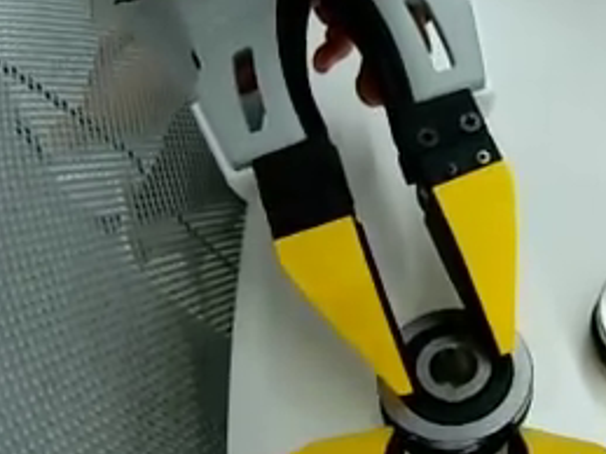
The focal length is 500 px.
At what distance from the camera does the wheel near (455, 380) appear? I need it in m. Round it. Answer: ~0.12 m.
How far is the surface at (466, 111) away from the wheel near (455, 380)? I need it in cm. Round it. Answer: ~7 cm.
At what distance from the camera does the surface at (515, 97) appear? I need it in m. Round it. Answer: ~0.23 m.
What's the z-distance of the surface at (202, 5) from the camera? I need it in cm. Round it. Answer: ~13 cm.
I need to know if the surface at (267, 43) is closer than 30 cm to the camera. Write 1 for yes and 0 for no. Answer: 1
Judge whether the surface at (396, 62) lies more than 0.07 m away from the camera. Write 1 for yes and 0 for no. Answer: 1
